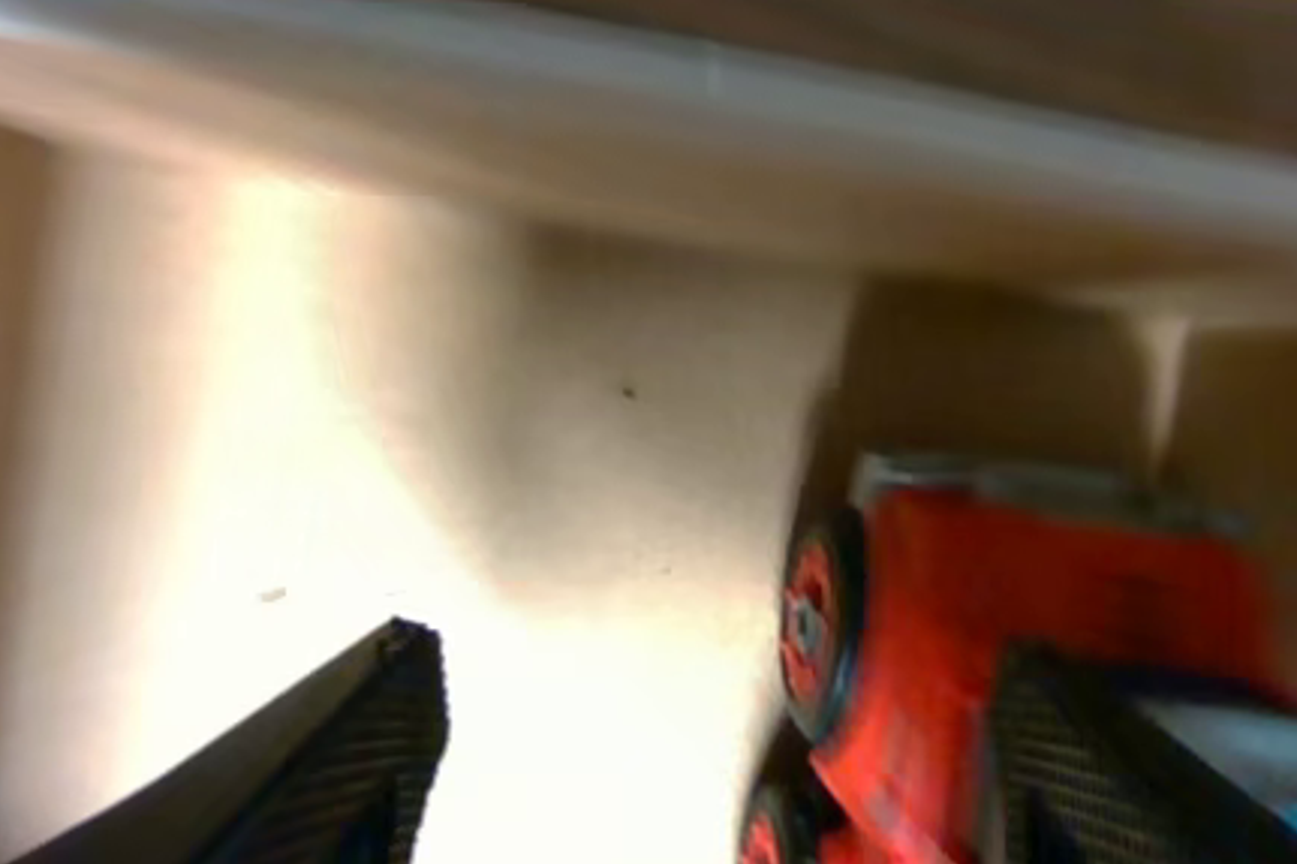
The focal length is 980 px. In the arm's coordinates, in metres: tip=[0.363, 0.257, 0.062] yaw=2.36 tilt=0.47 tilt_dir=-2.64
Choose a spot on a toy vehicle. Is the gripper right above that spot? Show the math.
Toy vehicle: at (982, 558)
Spot straight below the gripper: (652, 560)
Error right in the image ≈ 0.040 m
Error up in the image ≈ 0.008 m
Image right, in the arm's axes = (cos(yaw), sin(yaw)) = (cos(2.36), sin(2.36)) = (-0.710, 0.704)
Image up, in the arm's axes = (-sin(yaw), cos(yaw)) = (-0.704, -0.710)
Move = error right × image right + error up × image up = 0.040 × (-0.710, 0.704) + 0.008 × (-0.704, -0.710) = (-0.034, 0.022) m
Goal = tip + move = (0.363, 0.257) + (-0.034, 0.022) = (0.329, 0.279) m
Length of the move = √((-0.034)² + 0.022²) = 0.040 m
Lined up (within 0.02 m)? 0.040 ≥ 0.02, so no
